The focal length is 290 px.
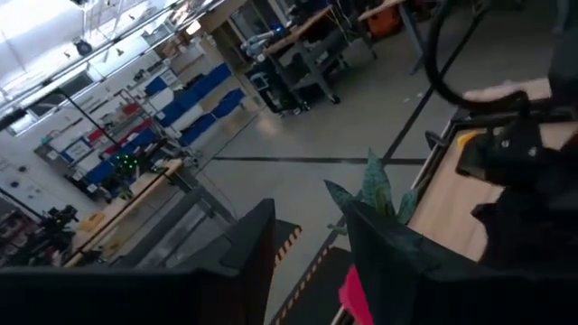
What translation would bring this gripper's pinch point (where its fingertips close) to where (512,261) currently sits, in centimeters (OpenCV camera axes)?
(16.3, 5.6, 11.6)

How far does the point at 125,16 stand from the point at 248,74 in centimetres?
172.2

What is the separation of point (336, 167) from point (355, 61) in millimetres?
2798

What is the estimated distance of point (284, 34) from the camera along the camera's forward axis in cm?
370.4

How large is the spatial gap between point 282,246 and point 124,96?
231.2cm

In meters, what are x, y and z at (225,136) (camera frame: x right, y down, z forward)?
(-0.895, -0.388, 3.991)

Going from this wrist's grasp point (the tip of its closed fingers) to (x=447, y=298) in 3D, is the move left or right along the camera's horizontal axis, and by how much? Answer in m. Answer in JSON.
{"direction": "right", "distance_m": 0.018}

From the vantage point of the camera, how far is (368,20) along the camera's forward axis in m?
4.369

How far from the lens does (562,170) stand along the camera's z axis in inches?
8.59

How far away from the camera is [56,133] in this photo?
9.463 feet

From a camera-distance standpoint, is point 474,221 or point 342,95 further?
point 342,95

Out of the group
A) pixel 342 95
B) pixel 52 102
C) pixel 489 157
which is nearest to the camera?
pixel 489 157

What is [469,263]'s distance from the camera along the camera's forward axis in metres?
0.064

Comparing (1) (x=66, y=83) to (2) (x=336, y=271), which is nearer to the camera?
(2) (x=336, y=271)

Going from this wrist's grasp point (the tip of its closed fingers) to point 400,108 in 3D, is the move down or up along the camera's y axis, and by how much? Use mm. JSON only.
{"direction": "up", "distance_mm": 572}

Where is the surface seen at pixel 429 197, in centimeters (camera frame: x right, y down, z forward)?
(32.1, 7.4, 67.4)

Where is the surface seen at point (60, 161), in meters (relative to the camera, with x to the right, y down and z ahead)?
(-2.324, -0.041, 2.920)

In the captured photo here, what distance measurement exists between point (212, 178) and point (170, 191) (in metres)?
1.937

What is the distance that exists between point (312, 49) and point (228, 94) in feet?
4.398

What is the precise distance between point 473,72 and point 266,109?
10.555 feet

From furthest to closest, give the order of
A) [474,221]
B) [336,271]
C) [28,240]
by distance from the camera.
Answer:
[28,240], [336,271], [474,221]

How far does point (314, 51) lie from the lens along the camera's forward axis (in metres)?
3.924

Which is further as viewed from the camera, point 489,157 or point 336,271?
point 336,271

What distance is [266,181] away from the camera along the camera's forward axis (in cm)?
323.9

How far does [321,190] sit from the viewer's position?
8.329 feet

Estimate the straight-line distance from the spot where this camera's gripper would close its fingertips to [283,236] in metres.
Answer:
2.284

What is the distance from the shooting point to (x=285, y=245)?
2.224 m
